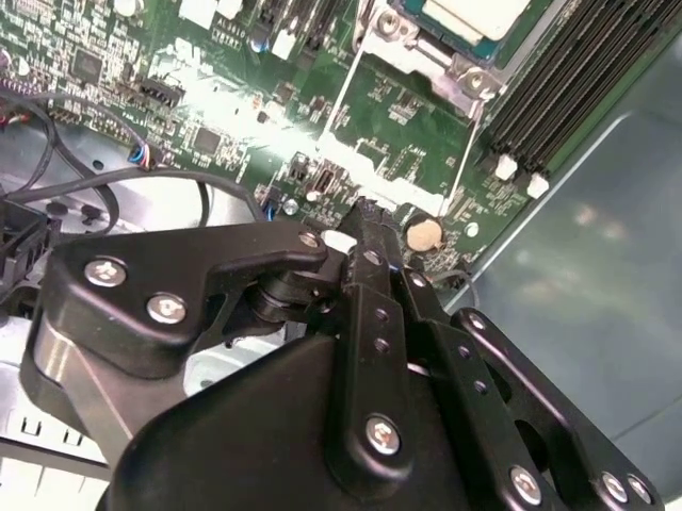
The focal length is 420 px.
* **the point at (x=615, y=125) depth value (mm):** 196
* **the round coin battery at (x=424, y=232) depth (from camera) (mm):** 231
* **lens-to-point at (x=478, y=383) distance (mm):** 86
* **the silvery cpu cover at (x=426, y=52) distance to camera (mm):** 178
